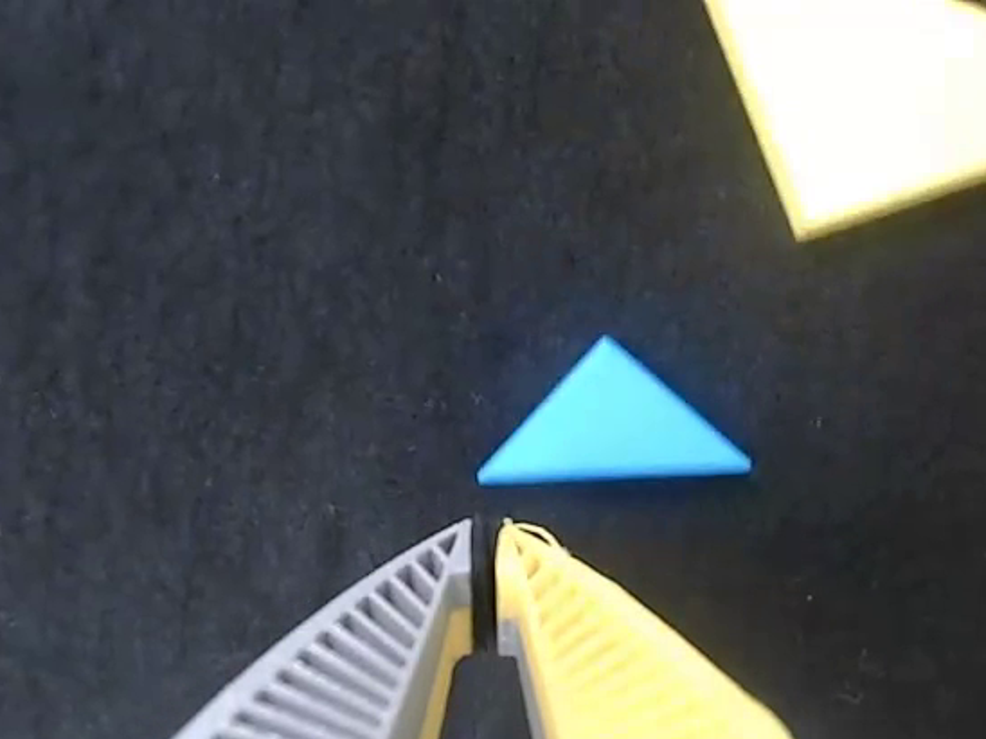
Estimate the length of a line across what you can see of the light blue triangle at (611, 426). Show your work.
Physical size ≈ 2.5 cm
Opposite edges: (608, 336), (614, 478)
Size in the image = √((614 - 608)² + (478 - 336)²) = 142 px
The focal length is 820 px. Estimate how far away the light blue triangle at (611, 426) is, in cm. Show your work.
Distance = focal length · physical size / size in the image = 820 · 2.5 / 142 = 14.4 cm
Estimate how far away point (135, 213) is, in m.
0.17
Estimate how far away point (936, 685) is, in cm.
14.4
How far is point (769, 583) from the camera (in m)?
0.15
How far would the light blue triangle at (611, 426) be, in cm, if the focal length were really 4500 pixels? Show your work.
Distance = focal length · physical size / size in the image = 4500 · 2.5 / 142 = 79.2 cm
